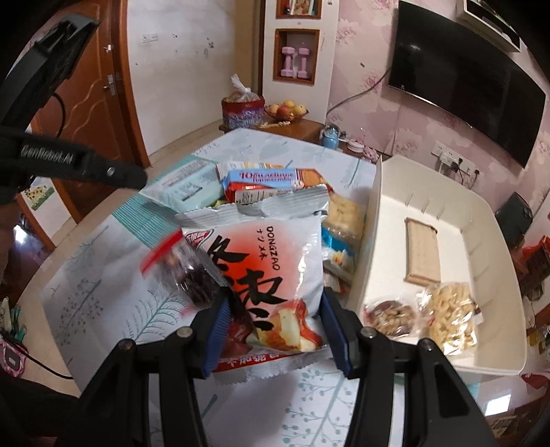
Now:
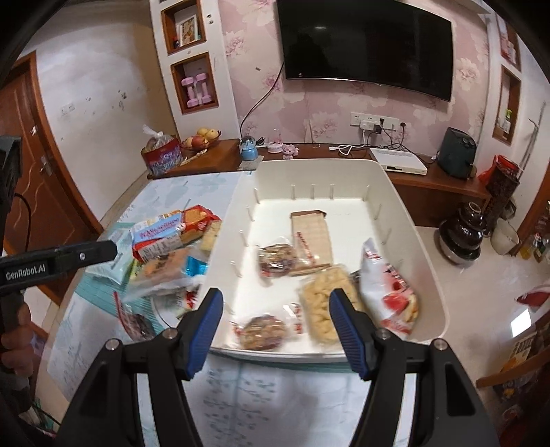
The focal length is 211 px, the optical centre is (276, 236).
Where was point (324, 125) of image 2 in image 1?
[407, 143]
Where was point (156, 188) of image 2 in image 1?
[247, 137]
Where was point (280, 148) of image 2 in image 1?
[361, 148]
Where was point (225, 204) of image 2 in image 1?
[337, 180]
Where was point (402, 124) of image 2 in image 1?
[476, 171]
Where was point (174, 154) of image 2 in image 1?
[257, 114]
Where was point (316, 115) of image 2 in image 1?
[402, 131]
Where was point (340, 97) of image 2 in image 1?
[430, 122]
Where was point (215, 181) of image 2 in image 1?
[321, 154]
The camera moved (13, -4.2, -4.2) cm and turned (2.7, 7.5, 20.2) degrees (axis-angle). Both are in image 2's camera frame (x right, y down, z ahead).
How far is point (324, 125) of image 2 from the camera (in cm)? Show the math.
Same point in image 1: (407, 143)
Lens distortion: too large to triangulate
Depth ≈ 119.3 cm
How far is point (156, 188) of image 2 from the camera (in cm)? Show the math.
Same point in image 1: (247, 137)
Lens distortion: too large to triangulate
Depth ≈ 53.1 cm
